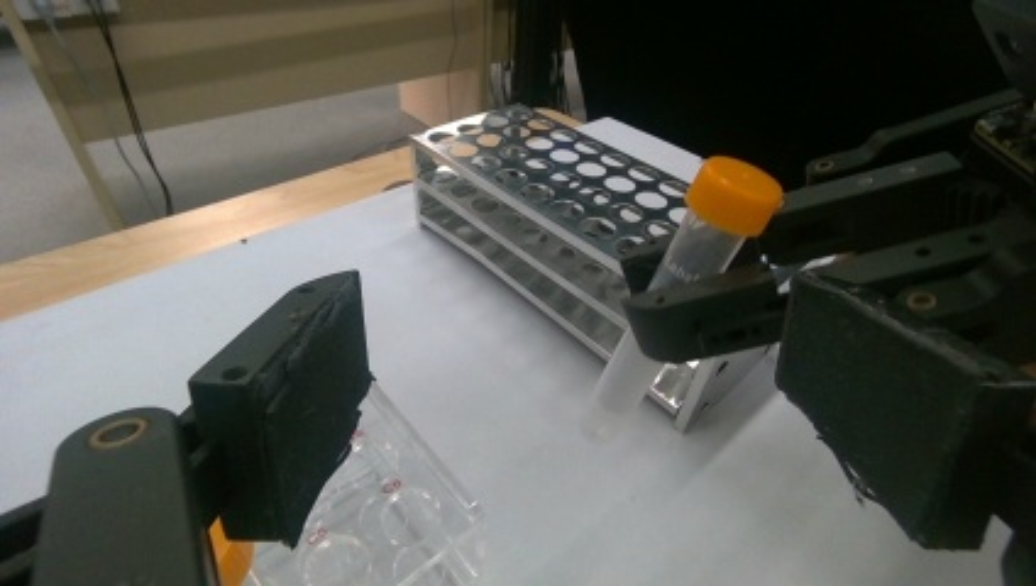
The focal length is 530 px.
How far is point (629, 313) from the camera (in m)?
0.15
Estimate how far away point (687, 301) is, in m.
0.14
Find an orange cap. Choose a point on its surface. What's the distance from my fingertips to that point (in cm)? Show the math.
Where the fingertips would meet: at (564, 302), depth ≈ 11.2 cm
Orange cap: at (736, 194), depth ≈ 12.5 cm
Ahead = object depth - fingertip depth = 12.5 - 11.2 = 1.3 cm
Right of the fingertips ≈ 4.2 cm
Down from the fingertips ≈ -2.5 cm
Straight-line distance = √(ahead² + right² + down²) = √(1.3² + 4.2² + (-2.5)²) = 5.1 cm
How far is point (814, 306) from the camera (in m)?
0.09
